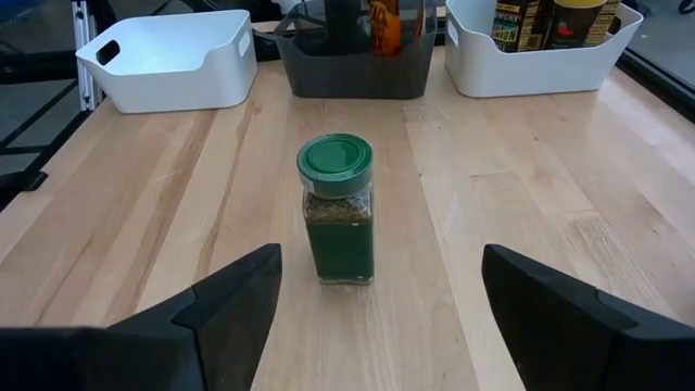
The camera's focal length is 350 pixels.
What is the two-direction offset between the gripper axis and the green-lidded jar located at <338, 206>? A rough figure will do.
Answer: left 2 centimeters, down 2 centimeters
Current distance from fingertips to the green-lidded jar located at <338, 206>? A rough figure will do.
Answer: approximately 10 centimeters
